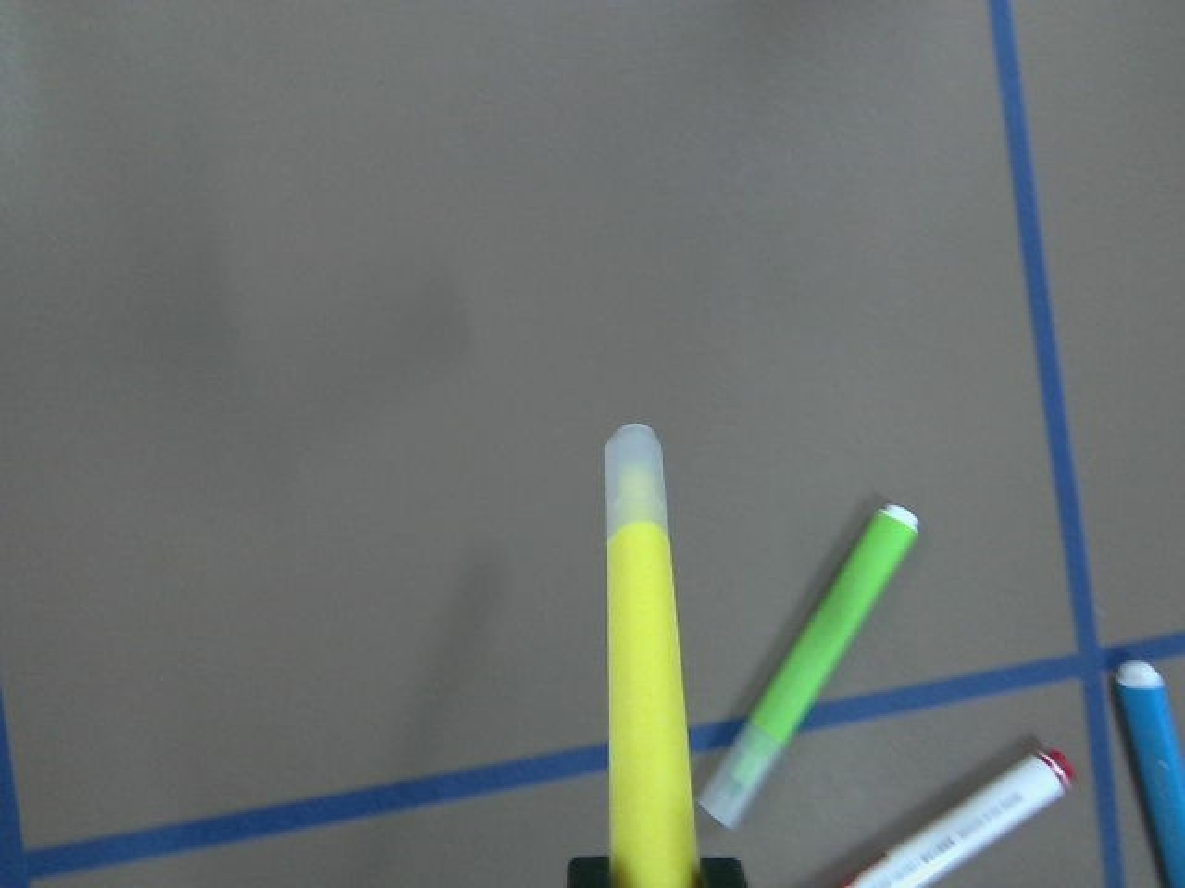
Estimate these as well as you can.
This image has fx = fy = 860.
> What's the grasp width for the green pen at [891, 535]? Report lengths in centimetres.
1.7 centimetres
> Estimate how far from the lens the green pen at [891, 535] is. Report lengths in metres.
0.333 metres
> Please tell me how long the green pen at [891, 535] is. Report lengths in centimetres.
14.0 centimetres
